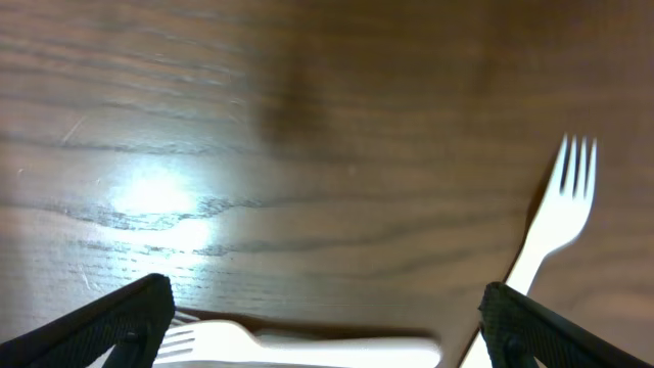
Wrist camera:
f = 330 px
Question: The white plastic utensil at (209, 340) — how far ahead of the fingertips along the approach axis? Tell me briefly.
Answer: About 2.2in, forward only.

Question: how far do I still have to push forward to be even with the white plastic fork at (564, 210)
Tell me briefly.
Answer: 2.6in along the approach axis.

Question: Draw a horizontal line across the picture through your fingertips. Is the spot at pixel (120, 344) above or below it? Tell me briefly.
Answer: The spot at pixel (120, 344) appears below the fingertips in the picture.

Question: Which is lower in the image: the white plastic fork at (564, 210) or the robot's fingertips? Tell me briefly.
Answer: In the image, the robot's fingertips appear lower than the white plastic fork at (564, 210).

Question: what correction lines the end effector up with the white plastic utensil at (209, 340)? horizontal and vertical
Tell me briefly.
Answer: Roughly 2.5in to the left and 3.3in down.

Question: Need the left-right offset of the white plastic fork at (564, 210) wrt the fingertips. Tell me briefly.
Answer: Looks like 4.5in to the right.

